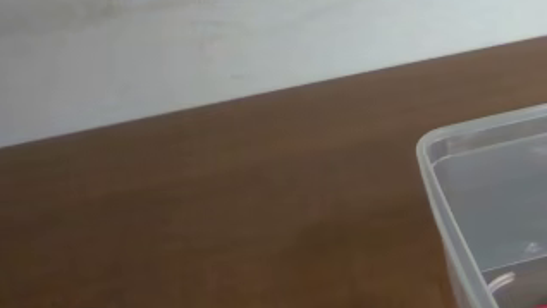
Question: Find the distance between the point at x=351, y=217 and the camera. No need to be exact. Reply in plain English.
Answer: Seen from the camera, the point at x=351, y=217 lies at a depth of 40 cm.

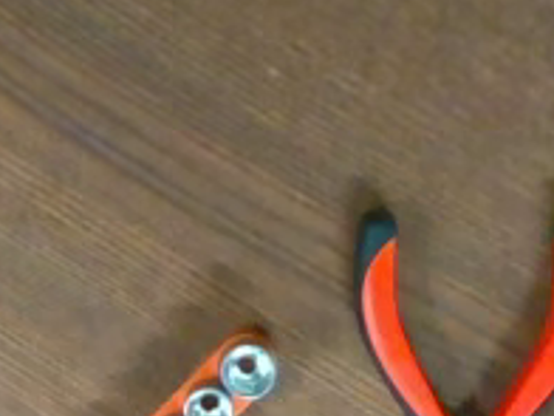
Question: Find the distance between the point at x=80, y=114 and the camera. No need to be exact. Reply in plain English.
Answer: Seen from the camera, the point at x=80, y=114 lies at a depth of 28 cm.

